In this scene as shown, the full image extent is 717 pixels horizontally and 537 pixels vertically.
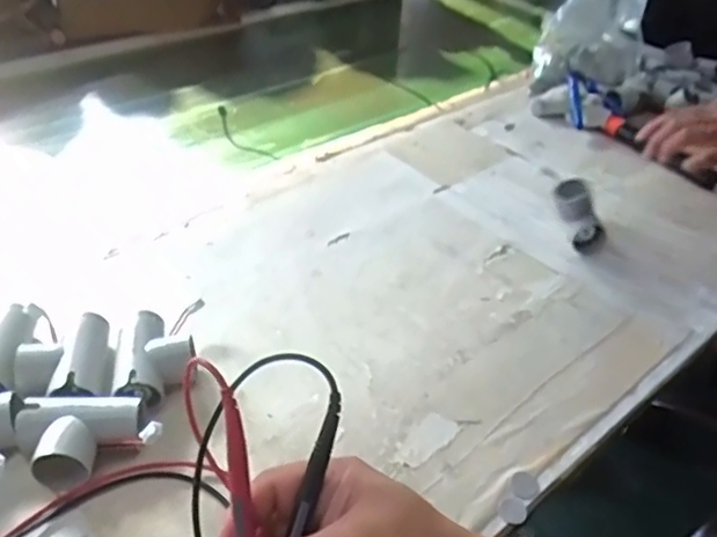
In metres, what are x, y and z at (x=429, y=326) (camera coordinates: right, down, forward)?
(0.058, 0.048, 0.547)

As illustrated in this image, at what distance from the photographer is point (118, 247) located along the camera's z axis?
0.612m

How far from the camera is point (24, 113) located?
0.812 metres

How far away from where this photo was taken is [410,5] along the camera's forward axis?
1.384 meters

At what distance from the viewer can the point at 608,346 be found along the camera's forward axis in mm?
537

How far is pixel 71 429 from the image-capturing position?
1.355 feet

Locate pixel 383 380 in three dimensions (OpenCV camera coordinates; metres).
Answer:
(0.019, 0.084, 0.497)

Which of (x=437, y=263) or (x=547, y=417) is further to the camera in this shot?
(x=437, y=263)

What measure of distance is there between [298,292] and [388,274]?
8.2 centimetres

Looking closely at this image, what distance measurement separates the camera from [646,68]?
0.896 m

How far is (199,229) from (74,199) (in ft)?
0.465

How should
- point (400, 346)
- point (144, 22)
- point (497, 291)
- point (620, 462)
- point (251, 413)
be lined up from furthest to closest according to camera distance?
1. point (620, 462)
2. point (144, 22)
3. point (497, 291)
4. point (400, 346)
5. point (251, 413)

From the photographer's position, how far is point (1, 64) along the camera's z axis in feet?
3.105

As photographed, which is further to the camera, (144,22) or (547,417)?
(144,22)

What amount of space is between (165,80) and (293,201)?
362 millimetres

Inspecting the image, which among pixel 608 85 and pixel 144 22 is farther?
pixel 144 22

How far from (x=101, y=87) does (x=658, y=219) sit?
0.711 meters

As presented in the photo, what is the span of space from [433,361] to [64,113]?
58.9 cm

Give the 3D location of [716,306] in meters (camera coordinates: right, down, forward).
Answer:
(0.312, 0.033, 0.578)

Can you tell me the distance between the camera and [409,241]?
0.620 meters

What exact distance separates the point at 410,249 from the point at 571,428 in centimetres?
21.6

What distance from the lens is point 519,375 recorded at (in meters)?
0.512

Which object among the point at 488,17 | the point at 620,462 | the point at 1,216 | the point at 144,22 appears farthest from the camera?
the point at 620,462
